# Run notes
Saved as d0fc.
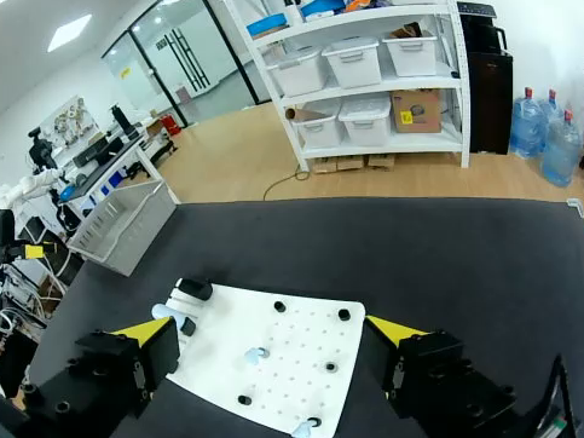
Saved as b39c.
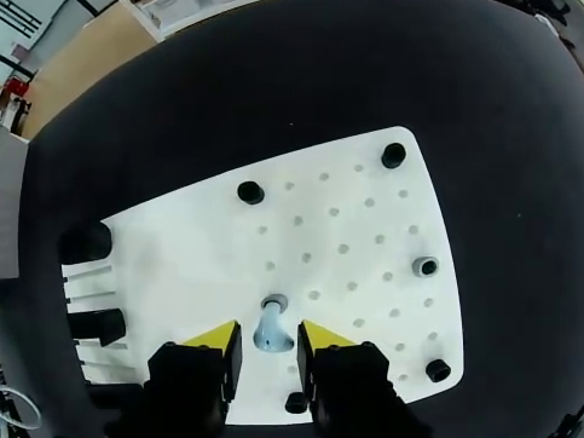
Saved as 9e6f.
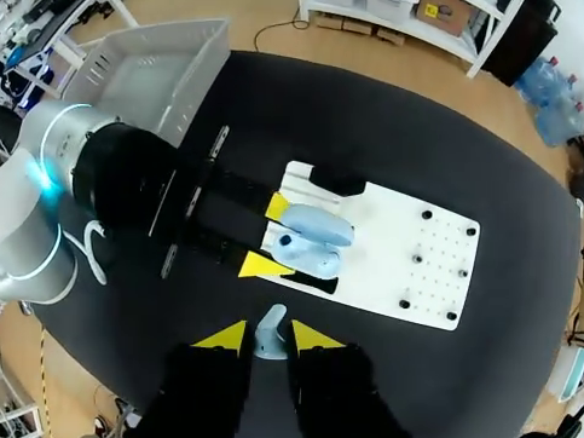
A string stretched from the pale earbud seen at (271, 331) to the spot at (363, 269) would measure 22.8 cm.
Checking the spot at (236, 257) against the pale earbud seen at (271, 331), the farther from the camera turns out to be the spot at (236, 257).
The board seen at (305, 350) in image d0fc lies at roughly 25.1 cm from the camera.
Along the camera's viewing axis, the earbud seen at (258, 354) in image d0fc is 26.1 cm out.
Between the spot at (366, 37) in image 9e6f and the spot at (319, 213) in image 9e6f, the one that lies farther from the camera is the spot at (366, 37) in image 9e6f.
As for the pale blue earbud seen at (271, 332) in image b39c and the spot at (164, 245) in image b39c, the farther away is the spot at (164, 245) in image b39c.
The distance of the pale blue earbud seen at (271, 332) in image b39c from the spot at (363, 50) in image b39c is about 18.8 cm.
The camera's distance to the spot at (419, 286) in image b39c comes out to 12.0 cm.
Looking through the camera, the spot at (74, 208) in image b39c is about 17.9 cm away.
